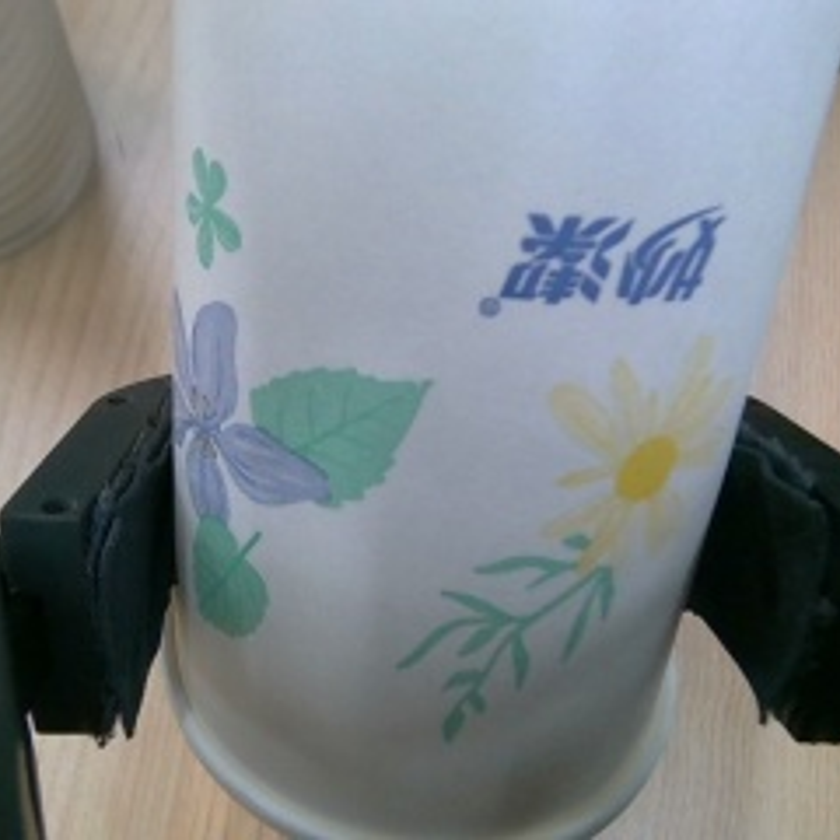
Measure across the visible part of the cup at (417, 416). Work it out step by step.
Real size ≈ 5.3 cm
Edges: (176, 413), (736, 422)
Size in pixels = √((736 − 176)² + (422 − 413)²) = 560 px
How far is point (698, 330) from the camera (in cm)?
6.1
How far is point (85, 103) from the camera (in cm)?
18.9
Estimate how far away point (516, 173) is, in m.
0.053
